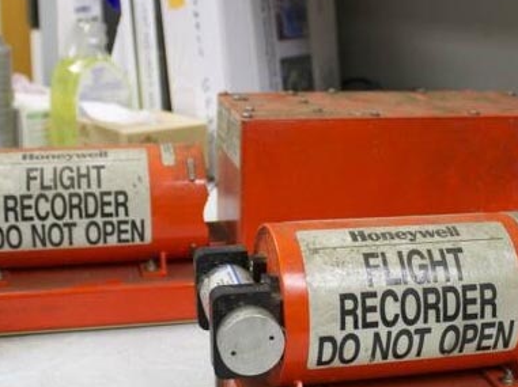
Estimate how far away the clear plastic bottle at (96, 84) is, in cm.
142.5
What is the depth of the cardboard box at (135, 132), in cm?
134.9
